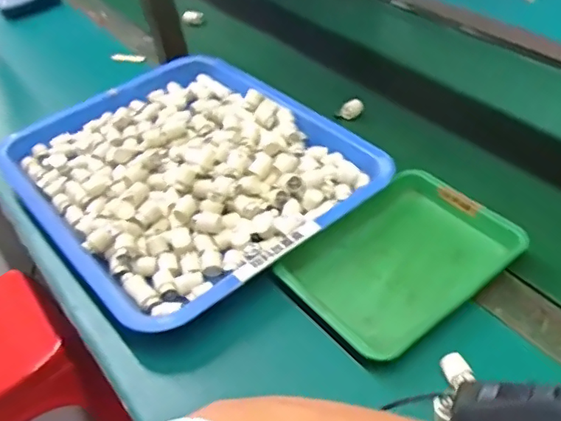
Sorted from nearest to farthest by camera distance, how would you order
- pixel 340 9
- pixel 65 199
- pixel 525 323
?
pixel 525 323 < pixel 65 199 < pixel 340 9

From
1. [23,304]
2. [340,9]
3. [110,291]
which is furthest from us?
[340,9]

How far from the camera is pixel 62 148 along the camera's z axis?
2.487 feet

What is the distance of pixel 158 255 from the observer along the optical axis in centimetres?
58.3

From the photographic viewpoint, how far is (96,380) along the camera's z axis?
990 millimetres

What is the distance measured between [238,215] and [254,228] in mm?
45

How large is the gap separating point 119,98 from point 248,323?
0.46 metres

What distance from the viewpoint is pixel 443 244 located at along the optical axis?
1.806 ft

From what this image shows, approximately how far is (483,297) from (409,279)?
72 millimetres

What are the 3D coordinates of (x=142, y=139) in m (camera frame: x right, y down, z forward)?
(-0.181, -0.093, 0.742)

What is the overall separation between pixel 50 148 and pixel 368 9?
763mm

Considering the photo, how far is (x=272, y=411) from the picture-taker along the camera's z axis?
0.35 metres

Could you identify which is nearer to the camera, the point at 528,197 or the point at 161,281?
the point at 161,281

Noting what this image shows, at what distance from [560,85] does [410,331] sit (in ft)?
1.51

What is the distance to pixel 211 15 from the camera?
1.59m

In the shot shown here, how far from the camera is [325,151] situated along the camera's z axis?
26.85 inches

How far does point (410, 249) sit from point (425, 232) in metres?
0.03

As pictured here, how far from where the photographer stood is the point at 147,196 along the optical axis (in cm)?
64.3

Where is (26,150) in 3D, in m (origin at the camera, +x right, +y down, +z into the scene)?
(-0.342, -0.080, 0.771)

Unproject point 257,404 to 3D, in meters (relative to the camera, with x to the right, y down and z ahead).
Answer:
(-0.015, 0.128, 0.359)

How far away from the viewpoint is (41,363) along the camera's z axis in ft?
3.04

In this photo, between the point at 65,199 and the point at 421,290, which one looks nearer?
the point at 421,290

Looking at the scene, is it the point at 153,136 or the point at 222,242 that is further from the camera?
the point at 153,136
